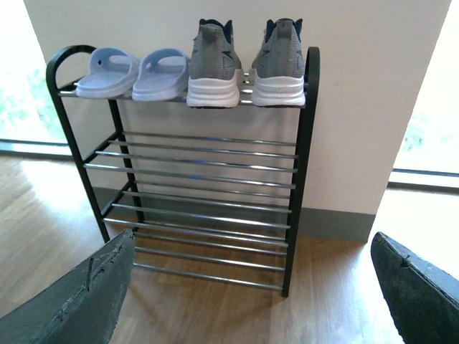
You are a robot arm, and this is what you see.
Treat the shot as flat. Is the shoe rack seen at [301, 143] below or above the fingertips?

The shoe rack seen at [301, 143] appears above the fingertips in the shot.

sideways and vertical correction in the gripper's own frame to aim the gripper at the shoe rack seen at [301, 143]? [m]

To center the shoe rack seen at [301, 143] on the tool axis, the gripper moves 0.116 m right and 0.132 m down.

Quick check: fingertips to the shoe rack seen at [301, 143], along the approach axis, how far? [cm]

38.4 cm more.

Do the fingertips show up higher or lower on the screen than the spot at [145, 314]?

In the picture, the fingertips appear higher than the spot at [145, 314].

